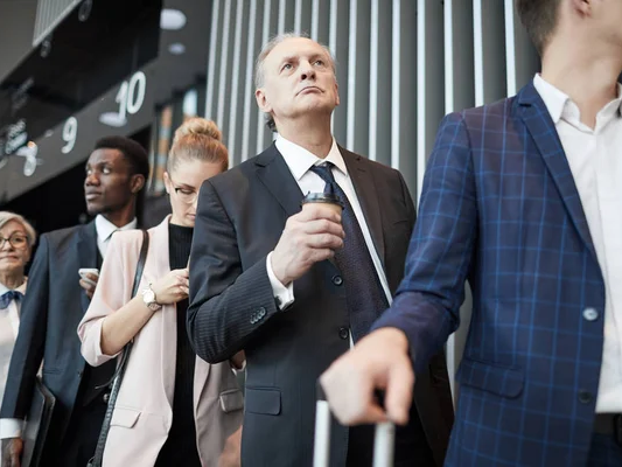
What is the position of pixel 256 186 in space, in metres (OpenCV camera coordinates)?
(-0.13, -0.12, 1.67)

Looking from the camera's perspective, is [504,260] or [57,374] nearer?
[504,260]

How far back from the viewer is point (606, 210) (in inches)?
42.0

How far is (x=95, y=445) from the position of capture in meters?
2.23

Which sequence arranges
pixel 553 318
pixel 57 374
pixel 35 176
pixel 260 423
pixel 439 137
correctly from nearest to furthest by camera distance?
pixel 553 318 → pixel 439 137 → pixel 260 423 → pixel 57 374 → pixel 35 176

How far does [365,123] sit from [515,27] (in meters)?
0.87

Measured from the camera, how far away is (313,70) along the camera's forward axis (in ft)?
5.96

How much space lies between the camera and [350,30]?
3.07m

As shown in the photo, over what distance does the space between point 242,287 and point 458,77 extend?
53.9 inches

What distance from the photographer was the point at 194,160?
2230mm

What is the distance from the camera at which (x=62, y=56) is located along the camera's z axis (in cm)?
611

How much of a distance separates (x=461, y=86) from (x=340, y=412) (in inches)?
73.4

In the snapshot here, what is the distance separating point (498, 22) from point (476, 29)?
81 mm

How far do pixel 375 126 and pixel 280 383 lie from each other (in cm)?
158

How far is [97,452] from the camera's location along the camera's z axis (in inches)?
75.7

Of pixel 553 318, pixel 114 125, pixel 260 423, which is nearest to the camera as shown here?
pixel 553 318

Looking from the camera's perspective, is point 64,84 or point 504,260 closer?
point 504,260

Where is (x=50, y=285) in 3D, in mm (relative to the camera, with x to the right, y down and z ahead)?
(-973, 194, 2558)

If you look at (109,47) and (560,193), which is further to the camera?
(109,47)

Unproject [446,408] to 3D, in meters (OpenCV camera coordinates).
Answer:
(0.31, 0.40, 1.57)

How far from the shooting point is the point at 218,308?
1.48m

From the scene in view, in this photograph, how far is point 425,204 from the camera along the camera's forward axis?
111cm

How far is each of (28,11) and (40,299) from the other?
4.85m
